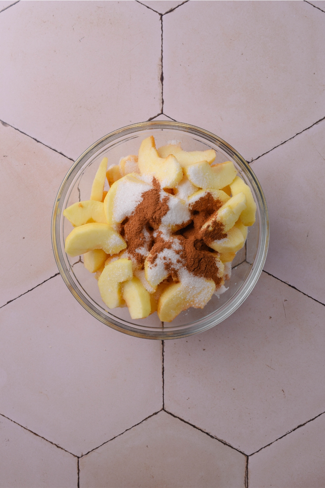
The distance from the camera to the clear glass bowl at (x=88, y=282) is 507 millimetres.
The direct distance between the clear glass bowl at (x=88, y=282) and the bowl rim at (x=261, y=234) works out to 209 millimetres.
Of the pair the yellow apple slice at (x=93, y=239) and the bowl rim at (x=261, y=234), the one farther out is the bowl rim.
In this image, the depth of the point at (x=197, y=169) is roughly 419 millimetres.
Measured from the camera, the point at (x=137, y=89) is 552 millimetres away.
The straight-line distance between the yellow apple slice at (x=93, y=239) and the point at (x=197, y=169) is 121 millimetres.
